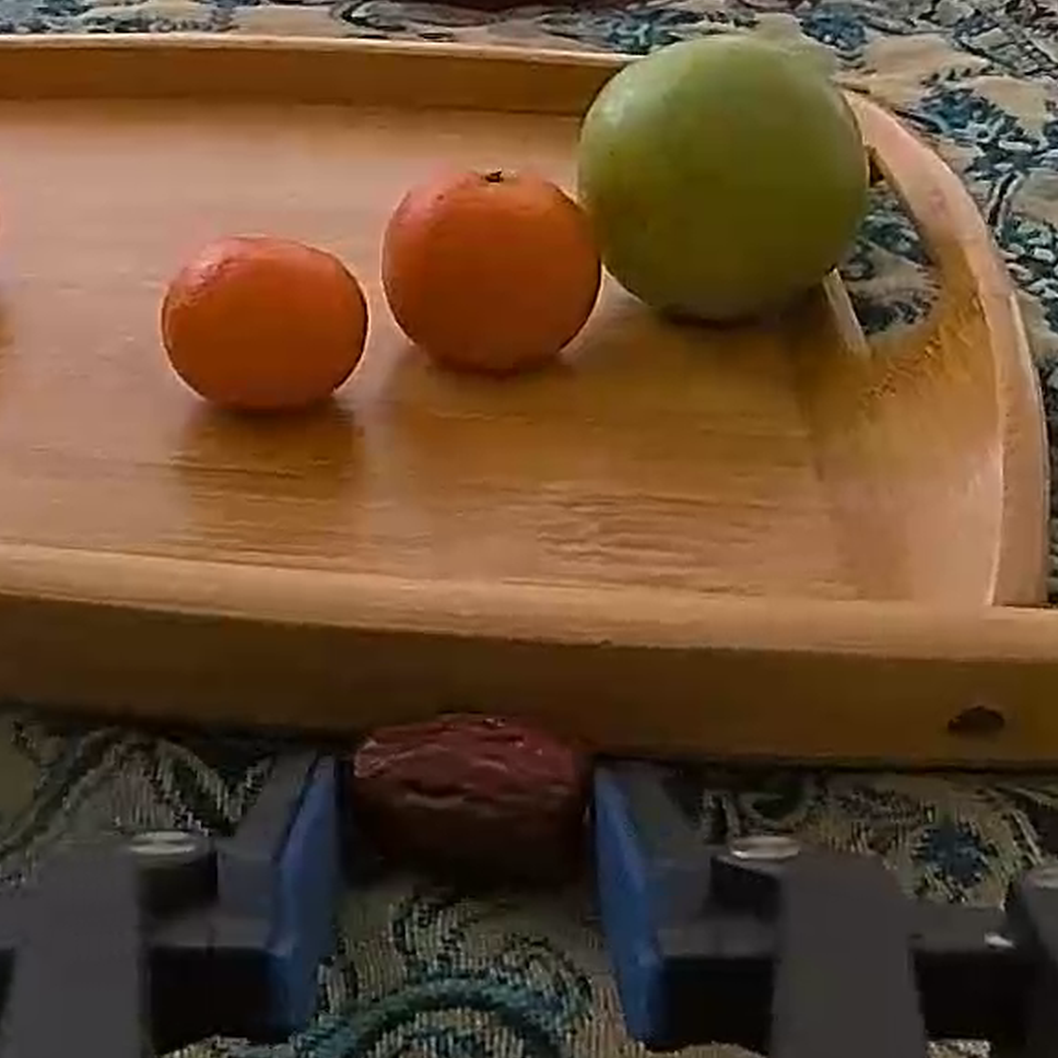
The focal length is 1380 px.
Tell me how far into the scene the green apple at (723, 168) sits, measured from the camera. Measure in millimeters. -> Roughly 254 millimeters from the viewpoint.
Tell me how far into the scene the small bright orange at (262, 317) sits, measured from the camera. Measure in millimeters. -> Roughly 230 millimeters from the viewpoint.
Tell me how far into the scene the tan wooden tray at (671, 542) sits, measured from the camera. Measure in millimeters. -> Roughly 218 millimeters from the viewpoint.
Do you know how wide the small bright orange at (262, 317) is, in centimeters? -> 3.6 centimeters, roughly.
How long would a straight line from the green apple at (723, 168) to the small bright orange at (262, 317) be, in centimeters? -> Looks like 9.2 centimeters.
